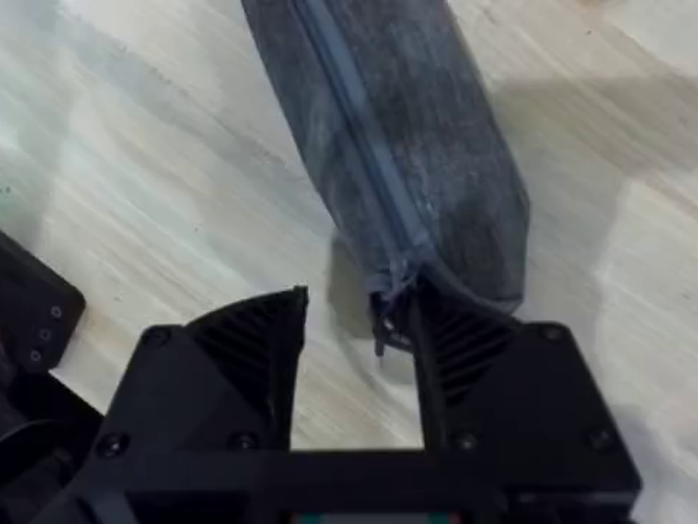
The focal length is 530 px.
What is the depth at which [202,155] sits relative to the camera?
296mm

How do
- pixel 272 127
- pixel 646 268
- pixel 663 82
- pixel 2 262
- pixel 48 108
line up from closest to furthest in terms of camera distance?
pixel 663 82
pixel 646 268
pixel 272 127
pixel 48 108
pixel 2 262

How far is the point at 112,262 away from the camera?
33.0 cm

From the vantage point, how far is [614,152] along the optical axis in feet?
0.796

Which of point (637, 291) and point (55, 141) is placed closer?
point (637, 291)

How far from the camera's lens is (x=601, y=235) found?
9.98 inches

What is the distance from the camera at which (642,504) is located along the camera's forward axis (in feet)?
0.933

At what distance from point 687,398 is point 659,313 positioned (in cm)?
4.7

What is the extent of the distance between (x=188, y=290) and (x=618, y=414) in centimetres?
24.8

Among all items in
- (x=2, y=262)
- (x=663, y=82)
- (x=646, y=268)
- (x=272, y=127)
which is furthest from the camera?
(x=2, y=262)

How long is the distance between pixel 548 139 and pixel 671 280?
8.8 cm

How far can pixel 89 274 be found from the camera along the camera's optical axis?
0.337m

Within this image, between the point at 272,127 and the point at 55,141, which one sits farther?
the point at 55,141

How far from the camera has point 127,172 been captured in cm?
31.1

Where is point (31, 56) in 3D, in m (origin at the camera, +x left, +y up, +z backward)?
(0.185, 0.120, -0.307)

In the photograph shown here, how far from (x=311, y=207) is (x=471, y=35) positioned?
0.381 ft

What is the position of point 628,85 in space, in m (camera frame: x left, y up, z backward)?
(-0.124, 0.078, -0.234)

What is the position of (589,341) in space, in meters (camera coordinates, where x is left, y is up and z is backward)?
(-0.121, -0.040, -0.268)

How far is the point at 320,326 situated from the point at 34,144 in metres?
0.207

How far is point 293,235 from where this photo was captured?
0.966 ft

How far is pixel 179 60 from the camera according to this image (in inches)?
11.20

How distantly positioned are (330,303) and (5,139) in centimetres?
22.7
